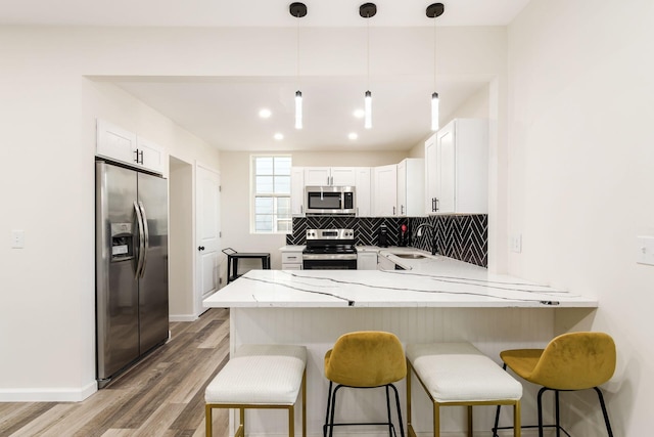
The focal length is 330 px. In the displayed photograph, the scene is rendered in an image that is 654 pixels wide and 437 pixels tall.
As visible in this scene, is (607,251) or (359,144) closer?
(607,251)

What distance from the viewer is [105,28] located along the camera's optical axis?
2330mm

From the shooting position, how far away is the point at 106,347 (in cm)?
253

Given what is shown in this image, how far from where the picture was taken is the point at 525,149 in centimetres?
220

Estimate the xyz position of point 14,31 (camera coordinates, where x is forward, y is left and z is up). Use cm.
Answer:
(235, 221, 132)

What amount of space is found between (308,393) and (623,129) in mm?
2053

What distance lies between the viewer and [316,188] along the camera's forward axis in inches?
193

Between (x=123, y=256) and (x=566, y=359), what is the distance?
3.02 metres

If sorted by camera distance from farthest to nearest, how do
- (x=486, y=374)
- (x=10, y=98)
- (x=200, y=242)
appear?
1. (x=200, y=242)
2. (x=10, y=98)
3. (x=486, y=374)

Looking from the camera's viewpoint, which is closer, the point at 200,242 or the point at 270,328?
the point at 270,328

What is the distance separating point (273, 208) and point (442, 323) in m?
4.19

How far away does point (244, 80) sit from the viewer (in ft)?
7.98

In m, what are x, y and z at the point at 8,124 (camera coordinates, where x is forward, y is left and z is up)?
(2.34, 2.24, 0.66)

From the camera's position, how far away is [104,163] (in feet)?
8.29

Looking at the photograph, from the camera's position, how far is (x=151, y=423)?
212 centimetres

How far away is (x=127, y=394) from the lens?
2.47 meters

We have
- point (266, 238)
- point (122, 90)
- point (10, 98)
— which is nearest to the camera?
point (10, 98)

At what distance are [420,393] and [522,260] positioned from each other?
1.12m

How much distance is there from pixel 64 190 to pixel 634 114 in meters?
3.33

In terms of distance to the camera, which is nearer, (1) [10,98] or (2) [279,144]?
(1) [10,98]

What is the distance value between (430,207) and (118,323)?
285 centimetres

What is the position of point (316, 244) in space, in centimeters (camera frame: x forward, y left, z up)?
(507, 16, -39)

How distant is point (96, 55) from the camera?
2348 mm
